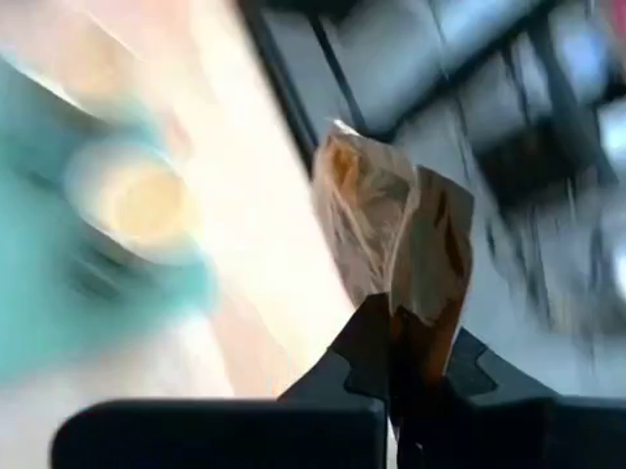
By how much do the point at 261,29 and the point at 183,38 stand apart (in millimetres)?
87

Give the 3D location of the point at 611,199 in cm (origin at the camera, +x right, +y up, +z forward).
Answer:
(167.9, 19.6, 222.4)

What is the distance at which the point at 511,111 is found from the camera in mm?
2302

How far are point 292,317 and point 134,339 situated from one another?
13.0 cm

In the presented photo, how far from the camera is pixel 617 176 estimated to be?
2.080 m

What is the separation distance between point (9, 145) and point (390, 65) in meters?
2.096

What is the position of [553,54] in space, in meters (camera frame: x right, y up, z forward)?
(1.220, 0.917, 2.030)

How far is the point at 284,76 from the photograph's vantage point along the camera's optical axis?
0.458 metres

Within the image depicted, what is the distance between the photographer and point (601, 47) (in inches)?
74.21

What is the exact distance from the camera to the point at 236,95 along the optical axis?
435 mm

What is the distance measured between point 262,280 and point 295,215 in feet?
0.258

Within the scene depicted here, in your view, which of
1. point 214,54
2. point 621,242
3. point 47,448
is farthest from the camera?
point 621,242

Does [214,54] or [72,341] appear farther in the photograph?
[214,54]

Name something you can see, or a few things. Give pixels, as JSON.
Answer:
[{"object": "brown packet", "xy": [391, 235]}]

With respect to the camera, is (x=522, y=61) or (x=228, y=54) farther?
(x=522, y=61)

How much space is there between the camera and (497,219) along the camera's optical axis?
7.263 ft

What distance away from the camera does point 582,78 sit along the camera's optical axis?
1977mm

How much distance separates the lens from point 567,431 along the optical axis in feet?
0.111
